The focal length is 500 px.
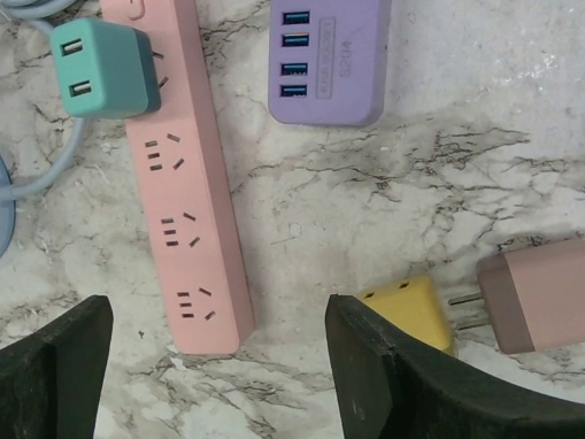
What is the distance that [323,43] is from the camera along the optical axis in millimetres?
224

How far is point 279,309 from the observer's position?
0.288 m

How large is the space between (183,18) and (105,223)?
0.138 m

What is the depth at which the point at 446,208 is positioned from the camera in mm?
251

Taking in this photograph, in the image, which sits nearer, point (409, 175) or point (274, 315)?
point (409, 175)

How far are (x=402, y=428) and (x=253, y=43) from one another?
22.3 cm

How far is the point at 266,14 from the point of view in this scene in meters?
0.260

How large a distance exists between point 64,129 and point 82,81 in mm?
111

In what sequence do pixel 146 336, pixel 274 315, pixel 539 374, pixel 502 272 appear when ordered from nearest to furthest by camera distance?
pixel 502 272, pixel 539 374, pixel 274 315, pixel 146 336

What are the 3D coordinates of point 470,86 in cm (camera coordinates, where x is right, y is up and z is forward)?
(8.0, 6.0, 23.8)

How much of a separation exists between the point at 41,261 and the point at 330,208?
0.698 ft

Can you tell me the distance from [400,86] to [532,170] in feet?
0.233

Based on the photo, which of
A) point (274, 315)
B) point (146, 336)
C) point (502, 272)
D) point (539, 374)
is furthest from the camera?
point (146, 336)

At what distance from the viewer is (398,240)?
26.0 centimetres

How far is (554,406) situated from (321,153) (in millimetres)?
202

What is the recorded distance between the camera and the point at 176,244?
0.269m

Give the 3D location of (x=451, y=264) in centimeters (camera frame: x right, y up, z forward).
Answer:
(7.8, -2.3, 25.5)

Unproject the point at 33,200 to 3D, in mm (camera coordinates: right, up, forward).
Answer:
(-179, 13, 330)

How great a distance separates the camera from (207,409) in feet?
1.037

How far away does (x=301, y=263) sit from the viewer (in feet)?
0.913

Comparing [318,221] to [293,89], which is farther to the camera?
[318,221]

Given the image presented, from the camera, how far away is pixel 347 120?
227 millimetres

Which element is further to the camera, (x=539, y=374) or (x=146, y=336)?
(x=146, y=336)
